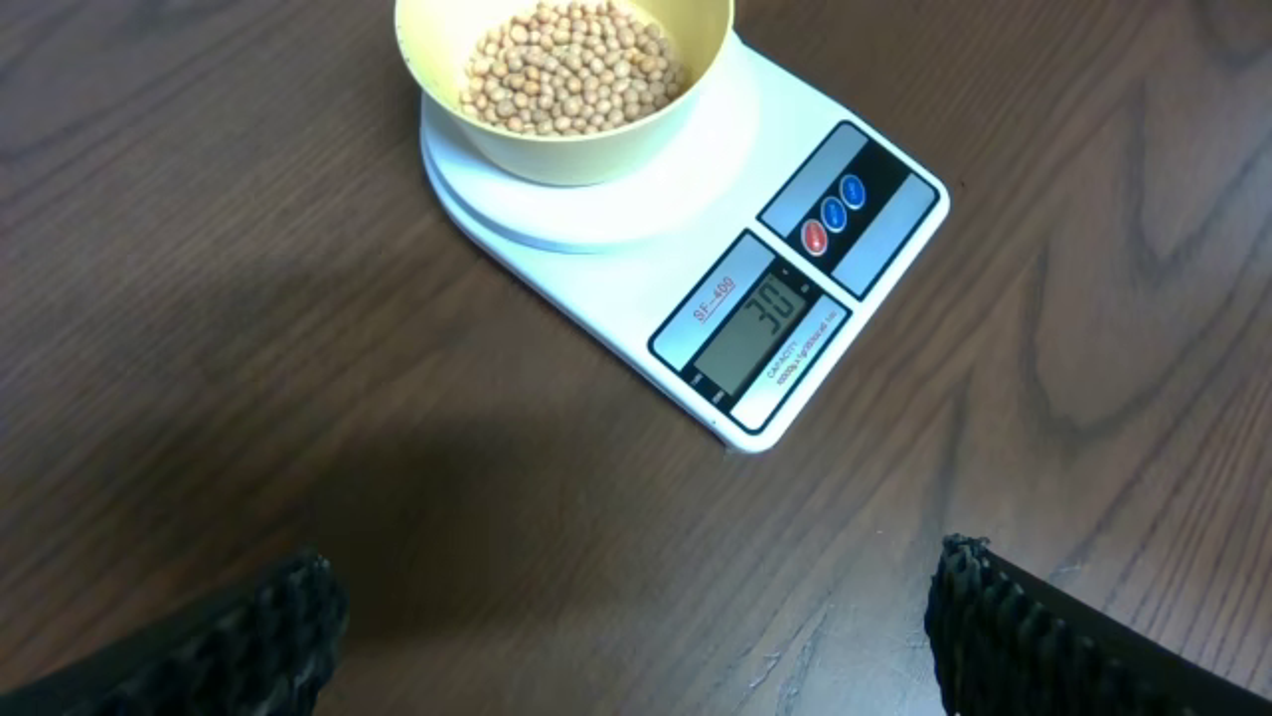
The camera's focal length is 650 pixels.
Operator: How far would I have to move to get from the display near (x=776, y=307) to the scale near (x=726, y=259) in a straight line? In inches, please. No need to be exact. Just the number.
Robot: 1
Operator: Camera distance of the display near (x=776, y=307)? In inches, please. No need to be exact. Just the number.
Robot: 10
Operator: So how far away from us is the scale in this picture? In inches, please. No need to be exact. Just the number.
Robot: 10
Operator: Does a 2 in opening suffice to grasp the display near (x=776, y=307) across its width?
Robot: Yes
